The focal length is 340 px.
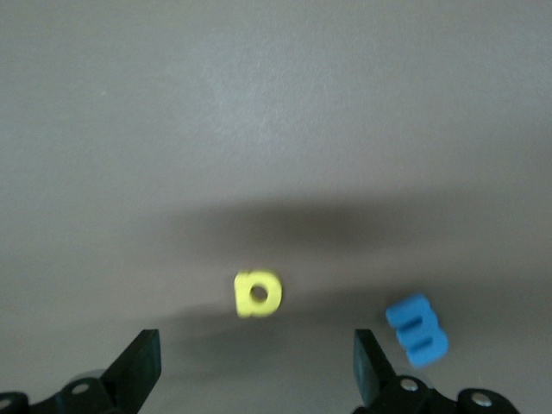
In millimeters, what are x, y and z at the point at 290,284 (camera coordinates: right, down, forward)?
(6, 41, 185)

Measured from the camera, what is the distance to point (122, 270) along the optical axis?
185 millimetres

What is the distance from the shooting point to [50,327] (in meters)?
0.191

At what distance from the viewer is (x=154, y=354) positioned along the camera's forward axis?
145 mm

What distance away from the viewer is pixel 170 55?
0.169m

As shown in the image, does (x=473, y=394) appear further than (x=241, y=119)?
No

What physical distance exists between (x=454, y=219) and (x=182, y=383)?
0.179m

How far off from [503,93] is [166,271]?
0.656ft

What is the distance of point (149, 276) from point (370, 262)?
0.401 feet

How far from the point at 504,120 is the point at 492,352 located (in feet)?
0.420

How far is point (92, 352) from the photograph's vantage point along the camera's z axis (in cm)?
19.2

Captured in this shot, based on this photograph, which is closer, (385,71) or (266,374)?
(385,71)

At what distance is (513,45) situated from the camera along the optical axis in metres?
0.165

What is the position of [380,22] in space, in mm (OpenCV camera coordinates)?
(51, -94, 165)

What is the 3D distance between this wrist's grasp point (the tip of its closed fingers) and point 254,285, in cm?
2.9

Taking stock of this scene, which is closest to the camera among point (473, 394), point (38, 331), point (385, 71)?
point (473, 394)

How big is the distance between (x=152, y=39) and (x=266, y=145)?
79 millimetres

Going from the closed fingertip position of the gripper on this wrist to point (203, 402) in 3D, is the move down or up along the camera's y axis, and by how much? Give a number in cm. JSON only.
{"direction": "down", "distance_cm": 5.0}

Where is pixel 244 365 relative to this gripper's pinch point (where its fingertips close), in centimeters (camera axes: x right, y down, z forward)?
(-0.9, 2.7, 2.7)

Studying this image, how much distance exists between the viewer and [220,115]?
173 millimetres

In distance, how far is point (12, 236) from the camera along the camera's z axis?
18.4cm

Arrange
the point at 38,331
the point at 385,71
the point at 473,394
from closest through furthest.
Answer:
the point at 473,394
the point at 385,71
the point at 38,331

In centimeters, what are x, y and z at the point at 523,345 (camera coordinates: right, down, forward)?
(13.8, 7.6, 18.7)

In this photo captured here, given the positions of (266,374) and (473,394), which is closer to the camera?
(473,394)

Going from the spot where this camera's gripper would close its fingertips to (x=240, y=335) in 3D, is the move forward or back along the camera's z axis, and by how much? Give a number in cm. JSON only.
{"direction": "forward", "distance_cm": 2.5}

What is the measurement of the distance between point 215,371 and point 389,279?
0.112 m

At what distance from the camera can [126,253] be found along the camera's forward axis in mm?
184
